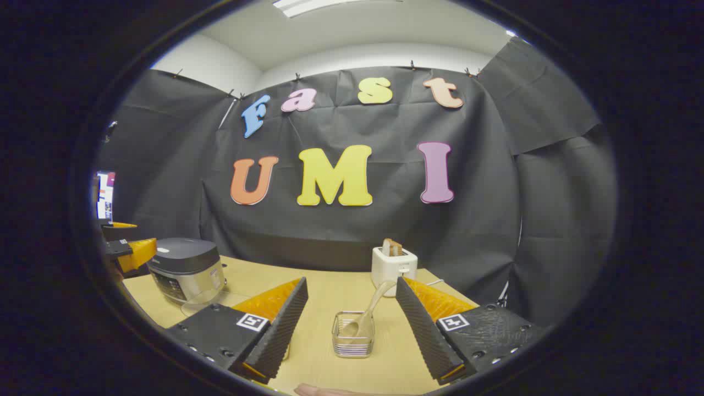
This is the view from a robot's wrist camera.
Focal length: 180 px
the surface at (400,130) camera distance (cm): 81.6
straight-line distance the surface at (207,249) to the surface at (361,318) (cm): 43.9
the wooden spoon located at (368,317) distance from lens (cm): 28.3
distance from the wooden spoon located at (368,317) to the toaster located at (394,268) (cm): 26.1
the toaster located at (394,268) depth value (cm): 52.4
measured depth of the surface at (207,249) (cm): 34.7
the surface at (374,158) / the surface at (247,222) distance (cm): 77.8
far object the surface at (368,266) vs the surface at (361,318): surface at (368,266)
